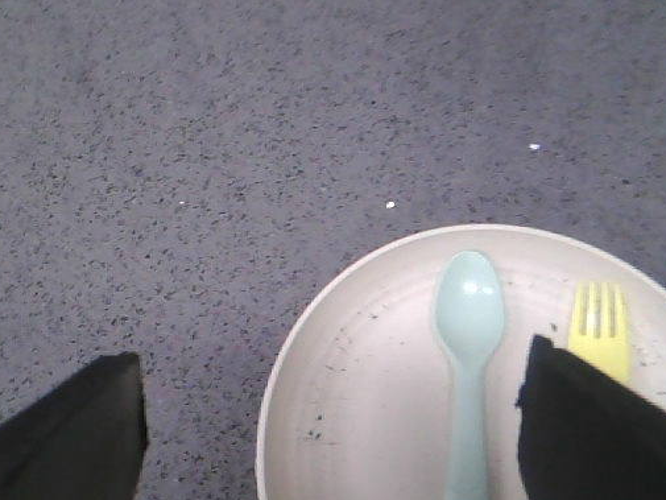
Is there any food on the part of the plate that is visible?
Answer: No food portion is visible on the plate, only utensils and a few small dark marks.
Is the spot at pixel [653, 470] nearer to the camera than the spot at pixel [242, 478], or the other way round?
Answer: The spot at pixel [653, 470] is closest.
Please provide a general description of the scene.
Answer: A round, off-white plate rests on a dark grey speckled surface, with a pale blue-green spoon and a yellow fork lying on it. Two dark gripper fingers are visible at the lower part of the image, one at the left edge and one towards the right.
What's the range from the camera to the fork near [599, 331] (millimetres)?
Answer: Roughly 290 mm from the viewpoint.
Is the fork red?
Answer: No, it is yellow.
